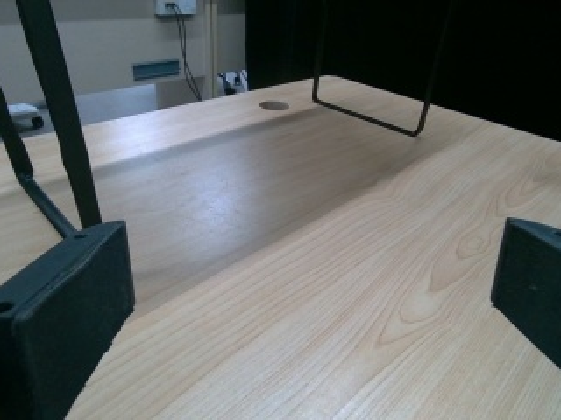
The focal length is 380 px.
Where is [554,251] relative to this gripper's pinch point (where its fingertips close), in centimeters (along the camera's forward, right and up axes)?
(-3.2, 5.1, -0.1)

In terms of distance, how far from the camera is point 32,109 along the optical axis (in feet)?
6.037

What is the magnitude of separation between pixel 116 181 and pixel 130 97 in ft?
5.856

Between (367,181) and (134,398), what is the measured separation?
376 millimetres

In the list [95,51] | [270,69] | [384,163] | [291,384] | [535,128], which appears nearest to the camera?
[291,384]

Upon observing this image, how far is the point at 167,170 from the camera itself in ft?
1.621

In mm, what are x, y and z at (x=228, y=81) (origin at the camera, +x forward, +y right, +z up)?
(1988, -271, 673)

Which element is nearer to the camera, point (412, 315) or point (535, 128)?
point (412, 315)

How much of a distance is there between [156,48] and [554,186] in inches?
63.56

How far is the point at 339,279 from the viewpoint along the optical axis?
1.115 feet

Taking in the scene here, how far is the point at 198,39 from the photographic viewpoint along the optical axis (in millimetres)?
1772

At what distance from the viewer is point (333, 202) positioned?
454mm

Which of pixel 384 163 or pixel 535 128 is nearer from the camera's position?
pixel 384 163

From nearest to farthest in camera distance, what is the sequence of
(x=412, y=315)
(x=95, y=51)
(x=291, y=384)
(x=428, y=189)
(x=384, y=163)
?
(x=291, y=384) → (x=412, y=315) → (x=428, y=189) → (x=384, y=163) → (x=95, y=51)

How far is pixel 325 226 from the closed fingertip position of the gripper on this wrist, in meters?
0.299

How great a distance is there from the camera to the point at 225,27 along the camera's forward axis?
5.958 feet

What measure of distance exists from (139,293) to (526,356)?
300mm

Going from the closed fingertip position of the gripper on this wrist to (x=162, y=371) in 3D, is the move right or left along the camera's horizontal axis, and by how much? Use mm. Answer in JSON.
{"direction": "left", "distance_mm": 85}

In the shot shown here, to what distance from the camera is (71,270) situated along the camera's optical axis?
0.068m

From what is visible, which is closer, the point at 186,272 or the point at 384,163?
the point at 186,272

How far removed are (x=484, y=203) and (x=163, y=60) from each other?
5.280 ft

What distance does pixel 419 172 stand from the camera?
539 millimetres

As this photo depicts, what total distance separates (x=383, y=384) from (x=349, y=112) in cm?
58.1

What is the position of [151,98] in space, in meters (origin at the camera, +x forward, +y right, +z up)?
(2.092, -0.713, 0.616)

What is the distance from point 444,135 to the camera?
674 mm

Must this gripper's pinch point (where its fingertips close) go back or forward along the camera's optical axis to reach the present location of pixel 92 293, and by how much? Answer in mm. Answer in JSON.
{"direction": "back", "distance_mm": 41}

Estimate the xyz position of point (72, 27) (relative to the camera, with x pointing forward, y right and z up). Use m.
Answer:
(1.411, -0.783, 0.691)
